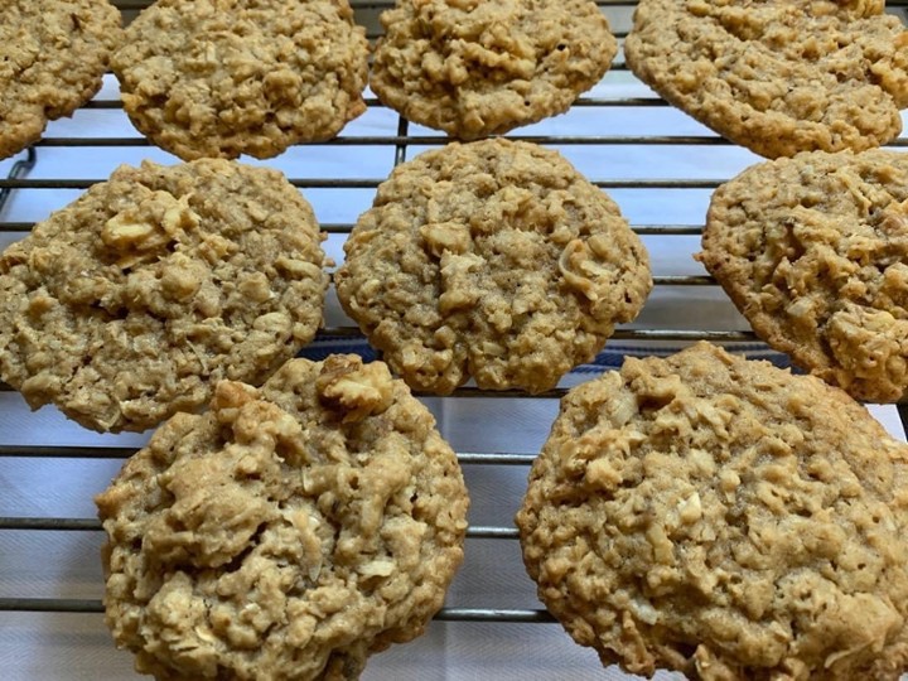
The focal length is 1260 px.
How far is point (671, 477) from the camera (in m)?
0.264
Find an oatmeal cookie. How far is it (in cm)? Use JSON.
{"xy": [491, 267], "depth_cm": 29.4}
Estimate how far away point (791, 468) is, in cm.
26.3
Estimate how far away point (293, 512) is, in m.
0.258
